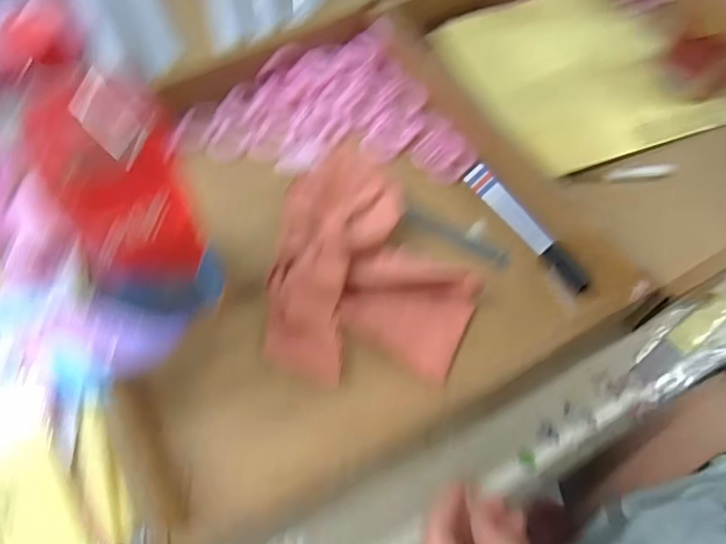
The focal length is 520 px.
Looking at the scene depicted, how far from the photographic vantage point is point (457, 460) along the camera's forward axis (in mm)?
346

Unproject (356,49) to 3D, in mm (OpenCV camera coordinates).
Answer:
(-7, -217, 509)

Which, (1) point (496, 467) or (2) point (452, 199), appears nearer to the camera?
(1) point (496, 467)

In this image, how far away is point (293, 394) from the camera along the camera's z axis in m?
0.352

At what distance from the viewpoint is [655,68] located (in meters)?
0.538

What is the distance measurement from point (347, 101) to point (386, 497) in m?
0.348

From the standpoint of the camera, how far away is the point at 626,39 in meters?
0.561

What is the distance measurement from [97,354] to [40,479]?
0.077 meters

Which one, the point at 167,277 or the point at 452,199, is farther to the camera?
the point at 452,199

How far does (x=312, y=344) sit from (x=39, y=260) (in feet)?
0.641

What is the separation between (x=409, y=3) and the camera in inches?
20.65

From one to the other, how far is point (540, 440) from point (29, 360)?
0.340 metres

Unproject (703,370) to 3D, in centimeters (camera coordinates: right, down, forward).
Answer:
(24.4, 7.1, 39.2)

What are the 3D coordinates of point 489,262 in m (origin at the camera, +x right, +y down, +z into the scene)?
(0.099, -0.007, 0.420)

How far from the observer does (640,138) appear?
1.589 feet

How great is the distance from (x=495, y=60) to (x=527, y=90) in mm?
48

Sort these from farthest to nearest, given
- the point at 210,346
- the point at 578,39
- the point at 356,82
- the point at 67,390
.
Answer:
the point at 578,39, the point at 356,82, the point at 210,346, the point at 67,390

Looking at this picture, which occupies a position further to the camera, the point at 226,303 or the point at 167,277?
the point at 226,303

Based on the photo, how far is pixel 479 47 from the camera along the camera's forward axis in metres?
0.540

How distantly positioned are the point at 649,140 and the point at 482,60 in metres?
0.173

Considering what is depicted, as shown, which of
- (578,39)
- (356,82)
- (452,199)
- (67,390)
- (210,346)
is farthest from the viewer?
(578,39)

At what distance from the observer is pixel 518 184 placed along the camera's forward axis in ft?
1.452

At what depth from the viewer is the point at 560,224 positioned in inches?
16.47
